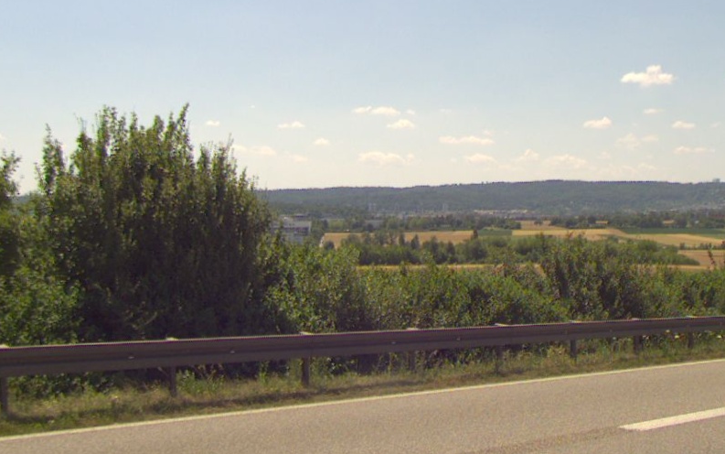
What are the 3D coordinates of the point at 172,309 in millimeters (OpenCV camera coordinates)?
(-3057, 1291, 14580)

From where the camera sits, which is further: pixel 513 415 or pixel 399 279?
pixel 399 279

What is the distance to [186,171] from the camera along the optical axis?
15.4 meters

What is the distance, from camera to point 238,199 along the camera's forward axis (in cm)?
1583

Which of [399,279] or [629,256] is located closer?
[399,279]

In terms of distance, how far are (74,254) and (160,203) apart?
5.11ft

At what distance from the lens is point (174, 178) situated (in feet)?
50.6

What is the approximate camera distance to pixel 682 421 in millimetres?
9256

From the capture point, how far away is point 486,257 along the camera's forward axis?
23.2 meters

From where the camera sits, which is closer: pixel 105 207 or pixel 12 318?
pixel 12 318

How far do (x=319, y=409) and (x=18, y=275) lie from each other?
7502mm

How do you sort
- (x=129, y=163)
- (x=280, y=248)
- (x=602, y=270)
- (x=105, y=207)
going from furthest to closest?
(x=602, y=270) → (x=280, y=248) → (x=129, y=163) → (x=105, y=207)

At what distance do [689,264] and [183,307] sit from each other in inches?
694

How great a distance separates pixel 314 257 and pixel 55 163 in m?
5.05

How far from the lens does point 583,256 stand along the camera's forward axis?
23731 mm

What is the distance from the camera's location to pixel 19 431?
8.67 metres

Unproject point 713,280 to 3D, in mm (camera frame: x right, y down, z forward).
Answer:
(10339, 1519, 26567)

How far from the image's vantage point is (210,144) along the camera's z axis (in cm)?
1585

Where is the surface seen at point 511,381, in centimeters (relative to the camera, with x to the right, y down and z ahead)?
(213, 212, 1289)

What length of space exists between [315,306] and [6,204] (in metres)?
5.31

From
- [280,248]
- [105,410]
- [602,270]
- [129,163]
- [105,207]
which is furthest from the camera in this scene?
[602,270]

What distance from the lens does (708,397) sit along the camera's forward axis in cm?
1117

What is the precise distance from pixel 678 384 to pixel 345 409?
515 cm
